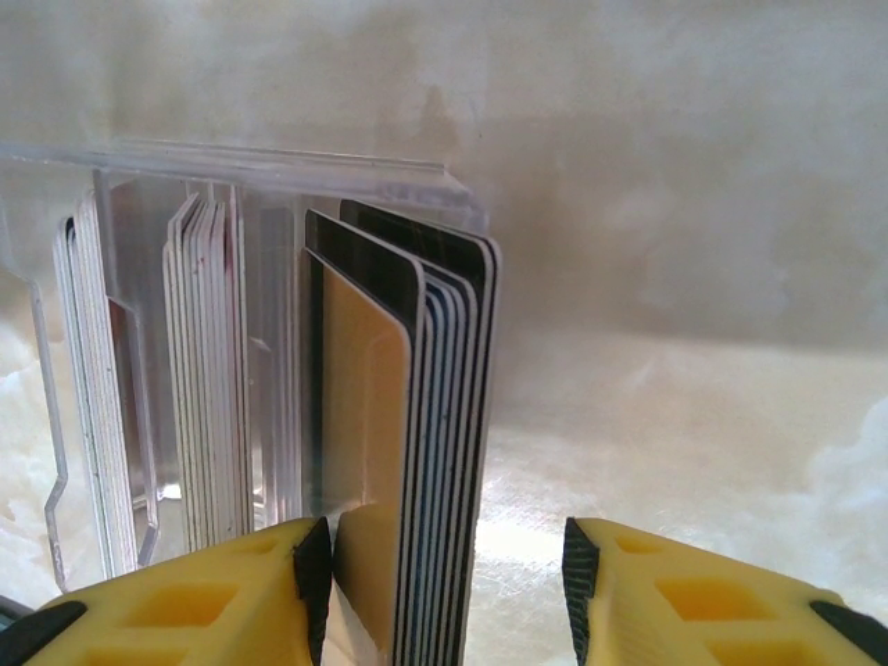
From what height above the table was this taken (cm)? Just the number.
12.3
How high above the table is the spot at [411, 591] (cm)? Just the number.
6.6
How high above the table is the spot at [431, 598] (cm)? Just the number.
6.5
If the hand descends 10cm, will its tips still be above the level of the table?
no
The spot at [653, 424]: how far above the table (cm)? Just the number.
0.0
